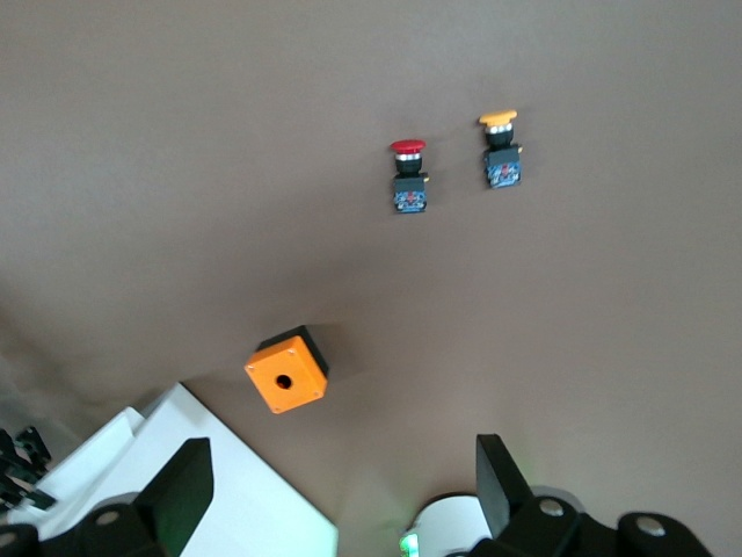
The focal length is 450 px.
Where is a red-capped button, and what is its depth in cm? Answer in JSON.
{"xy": [408, 145], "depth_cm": 48.6}
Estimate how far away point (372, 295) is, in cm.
57.7
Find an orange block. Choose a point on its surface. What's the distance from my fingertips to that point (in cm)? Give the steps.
Where the fingertips would meet: at (344, 443), depth ≈ 16.4 cm
Orange block: at (286, 368), depth ≈ 55.1 cm
Ahead = object depth - fingertip depth = 55.1 - 16.4 = 38.7 cm
Right of the fingertips ≈ -9.6 cm
Down from the fingertips ≈ 4.8 cm
Total distance = sqrt(ahead^2 + right^2 + down^2) = sqrt(38.7^2 + (-9.6)^2 + 4.8^2) = 40.2 cm
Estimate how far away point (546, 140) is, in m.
0.496
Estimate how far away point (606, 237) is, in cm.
53.0
